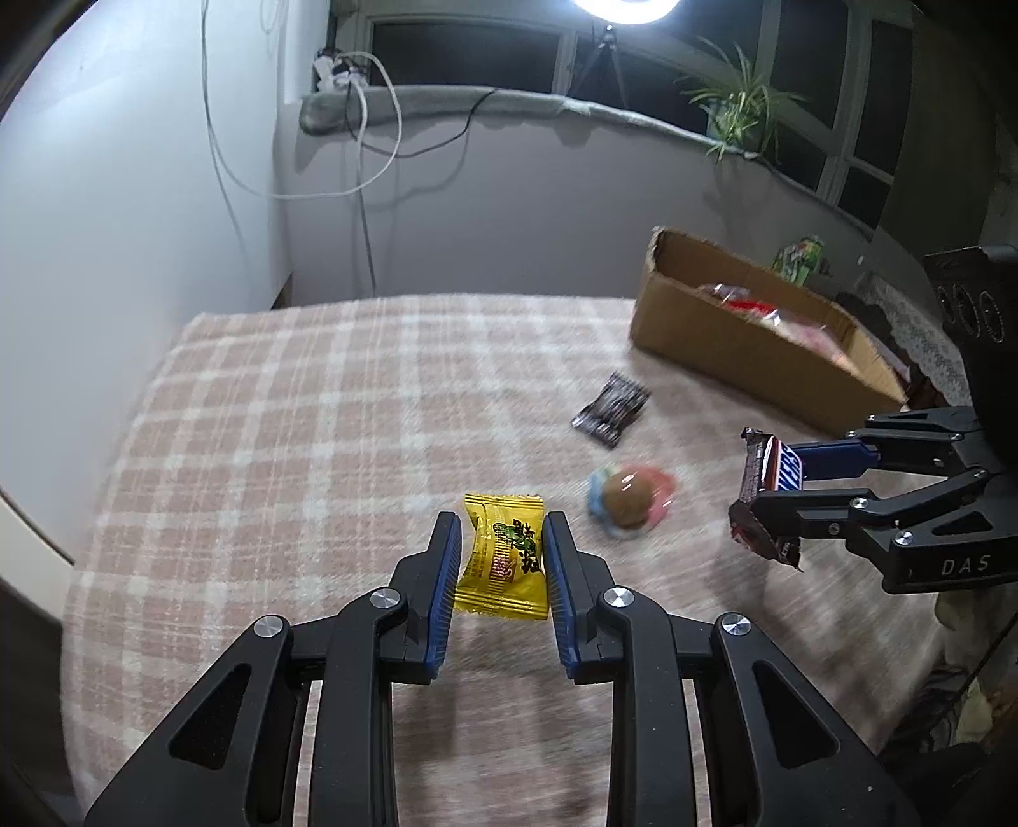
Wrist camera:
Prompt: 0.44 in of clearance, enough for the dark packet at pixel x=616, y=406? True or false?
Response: False.

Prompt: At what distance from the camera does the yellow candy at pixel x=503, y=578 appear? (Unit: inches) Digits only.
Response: 4.0

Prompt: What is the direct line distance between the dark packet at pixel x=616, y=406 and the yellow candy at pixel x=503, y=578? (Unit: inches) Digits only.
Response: 5.8

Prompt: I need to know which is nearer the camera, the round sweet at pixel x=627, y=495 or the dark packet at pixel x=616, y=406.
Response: round sweet

